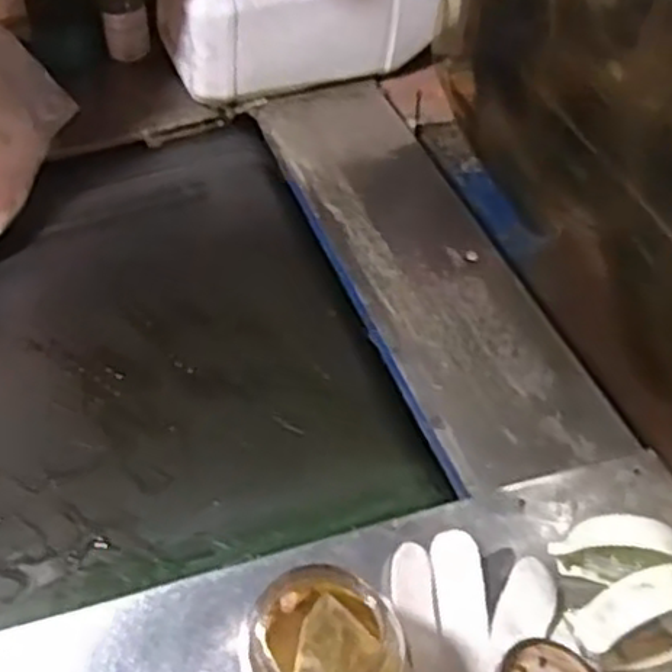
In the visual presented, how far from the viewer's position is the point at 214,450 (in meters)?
0.67

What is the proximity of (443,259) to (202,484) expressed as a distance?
293mm

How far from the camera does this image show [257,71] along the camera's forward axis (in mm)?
876

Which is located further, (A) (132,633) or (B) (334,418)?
(B) (334,418)

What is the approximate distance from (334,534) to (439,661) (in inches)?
3.92

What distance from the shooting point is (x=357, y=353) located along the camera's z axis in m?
0.73

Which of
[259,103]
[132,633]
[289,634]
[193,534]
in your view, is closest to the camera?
[289,634]

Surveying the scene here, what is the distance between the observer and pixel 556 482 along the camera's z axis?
645mm

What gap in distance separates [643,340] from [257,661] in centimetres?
47.8

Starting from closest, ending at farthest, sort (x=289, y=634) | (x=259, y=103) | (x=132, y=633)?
(x=289, y=634), (x=132, y=633), (x=259, y=103)

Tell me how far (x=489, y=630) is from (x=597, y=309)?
1.167ft

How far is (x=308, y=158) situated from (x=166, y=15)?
24.4 centimetres

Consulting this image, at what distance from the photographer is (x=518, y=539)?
0.62 metres

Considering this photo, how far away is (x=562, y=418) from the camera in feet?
2.25

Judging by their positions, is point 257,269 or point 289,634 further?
point 257,269

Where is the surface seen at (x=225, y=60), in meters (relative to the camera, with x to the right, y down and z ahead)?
(-0.108, -0.267, 0.861)

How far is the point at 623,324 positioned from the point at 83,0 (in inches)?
25.36

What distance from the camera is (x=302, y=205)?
0.84m

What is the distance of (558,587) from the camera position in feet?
1.96

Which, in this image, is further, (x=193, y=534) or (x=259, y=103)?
(x=259, y=103)

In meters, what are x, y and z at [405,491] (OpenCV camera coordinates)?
(0.045, 0.107, 0.644)

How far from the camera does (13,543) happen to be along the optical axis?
2.029 feet

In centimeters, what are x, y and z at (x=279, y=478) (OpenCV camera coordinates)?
(-4.3, 10.3, 65.6)
